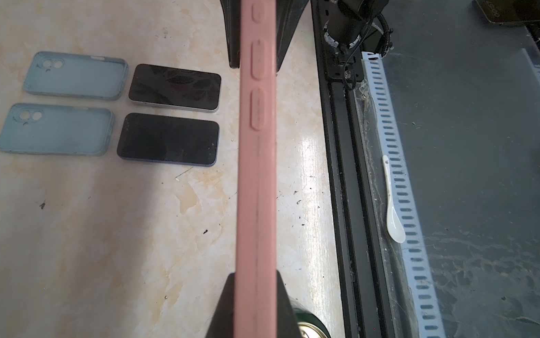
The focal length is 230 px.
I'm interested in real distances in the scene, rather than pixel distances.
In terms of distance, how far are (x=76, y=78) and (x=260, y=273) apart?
1.522 feet

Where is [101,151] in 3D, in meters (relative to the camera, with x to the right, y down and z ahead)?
(-0.254, -0.025, 0.323)

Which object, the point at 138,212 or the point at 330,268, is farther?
the point at 330,268

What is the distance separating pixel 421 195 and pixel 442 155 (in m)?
0.09

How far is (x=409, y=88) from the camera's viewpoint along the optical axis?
1.497ft

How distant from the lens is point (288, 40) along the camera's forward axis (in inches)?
5.33

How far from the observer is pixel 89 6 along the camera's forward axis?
401mm

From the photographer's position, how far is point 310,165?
1.237 feet

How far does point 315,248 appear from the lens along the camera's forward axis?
13.37 inches

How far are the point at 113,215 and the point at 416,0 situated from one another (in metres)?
0.74

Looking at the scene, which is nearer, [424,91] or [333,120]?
[333,120]

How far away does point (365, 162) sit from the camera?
39.2 cm

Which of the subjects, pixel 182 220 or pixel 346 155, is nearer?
pixel 182 220

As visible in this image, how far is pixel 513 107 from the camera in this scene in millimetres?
481

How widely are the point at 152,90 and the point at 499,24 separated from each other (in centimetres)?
76.2

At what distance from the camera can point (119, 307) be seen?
0.28 metres

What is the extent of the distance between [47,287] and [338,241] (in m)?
0.39

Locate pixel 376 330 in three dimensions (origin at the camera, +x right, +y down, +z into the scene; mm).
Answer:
(136, 195, 323)

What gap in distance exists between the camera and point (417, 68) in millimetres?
476

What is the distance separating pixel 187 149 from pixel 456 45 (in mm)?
591

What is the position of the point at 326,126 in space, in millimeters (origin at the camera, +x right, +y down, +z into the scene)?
(96, -70, 406)

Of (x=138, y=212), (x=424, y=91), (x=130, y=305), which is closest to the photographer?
(x=130, y=305)

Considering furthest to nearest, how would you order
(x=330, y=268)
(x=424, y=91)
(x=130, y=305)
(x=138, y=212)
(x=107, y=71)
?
(x=424, y=91) → (x=107, y=71) → (x=330, y=268) → (x=138, y=212) → (x=130, y=305)
